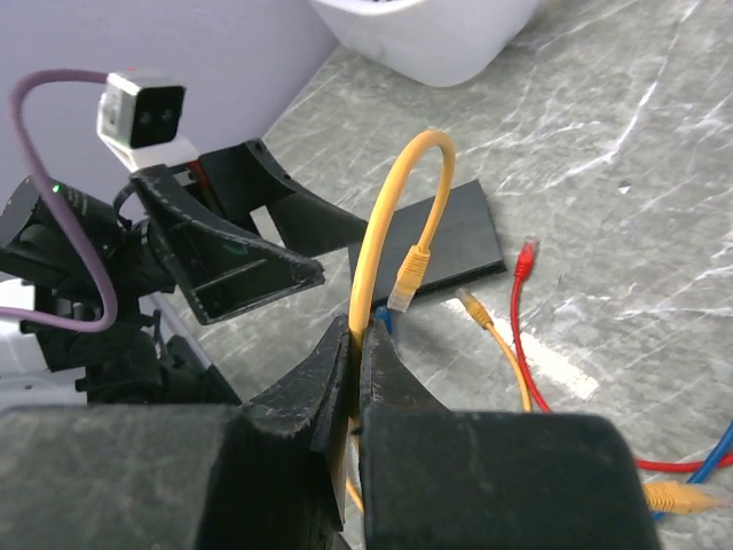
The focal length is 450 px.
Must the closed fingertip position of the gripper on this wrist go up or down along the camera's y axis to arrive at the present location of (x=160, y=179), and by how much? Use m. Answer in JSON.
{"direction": "up", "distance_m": 0.074}

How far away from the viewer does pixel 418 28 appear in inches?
18.73

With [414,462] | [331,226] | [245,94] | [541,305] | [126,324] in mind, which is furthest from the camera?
[245,94]

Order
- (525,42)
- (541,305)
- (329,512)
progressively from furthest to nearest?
1. (525,42)
2. (541,305)
3. (329,512)

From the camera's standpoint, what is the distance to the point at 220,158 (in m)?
0.32

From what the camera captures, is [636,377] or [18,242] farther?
[636,377]

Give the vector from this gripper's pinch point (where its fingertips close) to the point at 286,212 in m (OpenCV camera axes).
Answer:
(-0.060, -0.063, 0.185)

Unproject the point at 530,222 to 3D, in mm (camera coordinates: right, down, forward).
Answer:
(155, -50, 448)

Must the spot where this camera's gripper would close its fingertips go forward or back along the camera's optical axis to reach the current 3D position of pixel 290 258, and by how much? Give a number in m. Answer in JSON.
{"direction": "forward", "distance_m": 0.107}

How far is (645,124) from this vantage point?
43.6cm

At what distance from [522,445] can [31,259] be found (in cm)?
34.5

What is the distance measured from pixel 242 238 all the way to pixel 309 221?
0.08 meters

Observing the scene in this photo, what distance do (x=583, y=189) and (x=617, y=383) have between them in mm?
188

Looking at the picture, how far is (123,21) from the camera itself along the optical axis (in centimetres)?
56.6

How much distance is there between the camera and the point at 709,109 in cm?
41.4

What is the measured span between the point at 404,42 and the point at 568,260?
1.003 ft

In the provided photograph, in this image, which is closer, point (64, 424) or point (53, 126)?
point (64, 424)

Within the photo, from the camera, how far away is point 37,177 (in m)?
0.28

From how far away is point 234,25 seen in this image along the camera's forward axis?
25.72 inches

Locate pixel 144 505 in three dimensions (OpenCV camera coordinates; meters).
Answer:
(-0.015, 0.016, 0.030)

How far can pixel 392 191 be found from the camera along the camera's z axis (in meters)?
0.14

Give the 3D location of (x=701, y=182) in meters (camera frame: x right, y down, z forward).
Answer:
(0.287, -0.079, 0.391)

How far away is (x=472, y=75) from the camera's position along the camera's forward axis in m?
0.55

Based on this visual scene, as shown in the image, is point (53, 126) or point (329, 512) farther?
point (53, 126)

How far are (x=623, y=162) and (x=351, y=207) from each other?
0.30m

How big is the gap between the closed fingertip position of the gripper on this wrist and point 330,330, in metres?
0.02

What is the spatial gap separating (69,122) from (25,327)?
14.52 inches
